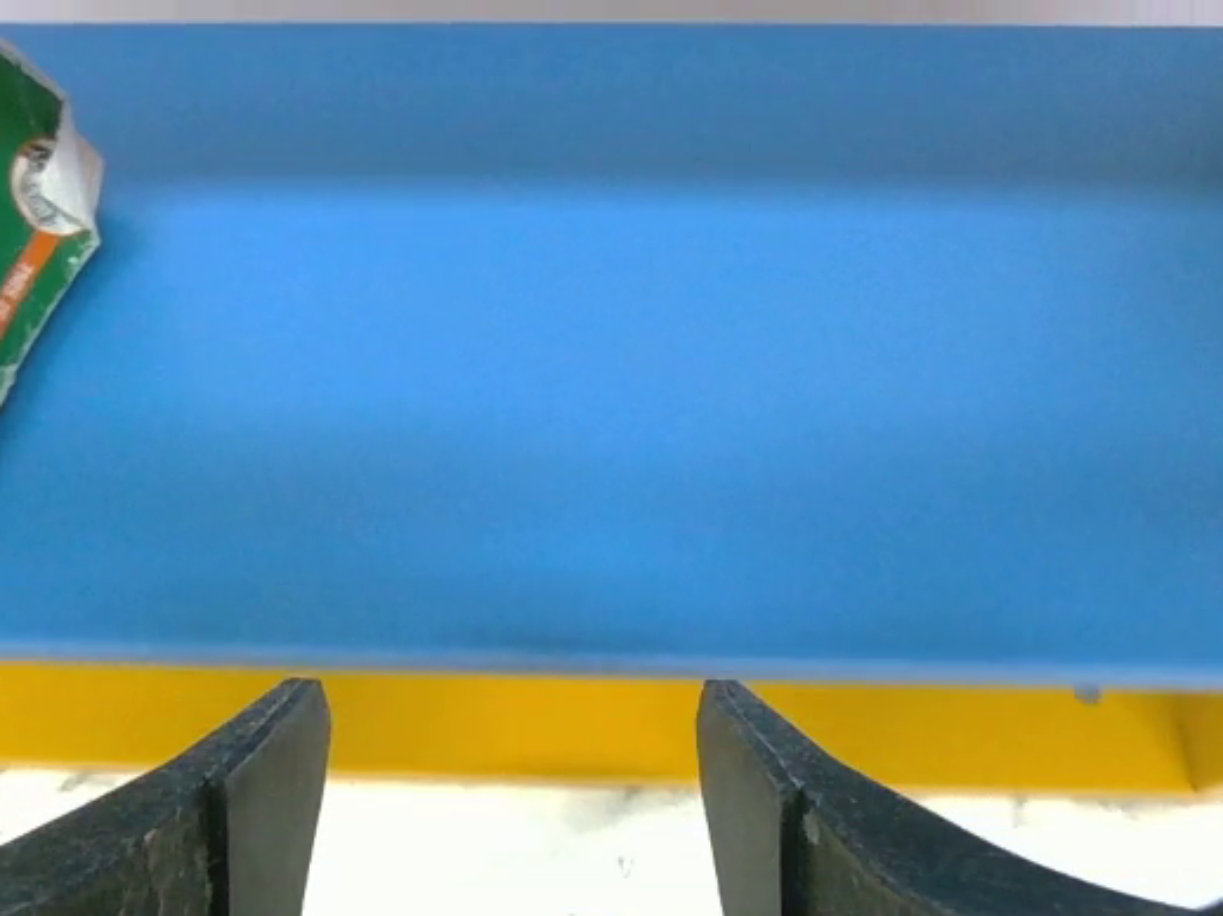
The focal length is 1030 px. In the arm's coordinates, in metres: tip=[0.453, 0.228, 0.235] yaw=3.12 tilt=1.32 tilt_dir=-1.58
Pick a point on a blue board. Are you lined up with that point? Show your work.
Blue board: pixel (756, 352)
Going straight down, the gripper lands at: (562, 904)
Error right in the image ≈ 0.056 m
Error up in the image ≈ 0.113 m
Image right, in the arm's axes = (cos(yaw), sin(yaw)) = (cos(3.12), sin(3.12)) = (-1.000, 0.022)
Image up, in the arm's axes = (-sin(yaw), cos(yaw)) = (-0.022, -1.000)
Move = error right * image right + error up * image up = 0.056 * (-1.000, 0.022) + 0.113 * (-0.022, -1.000) = (-0.058, -0.112) m
Goal = tip + move = (0.453, 0.228) + (-0.058, -0.112) = (0.395, 0.116) m
Length of the move = sqrt((-0.058)^2 + (-0.112)^2) = 0.126 m
Lined up (within 0.02 m)? 0.126 >= 0.02, so no
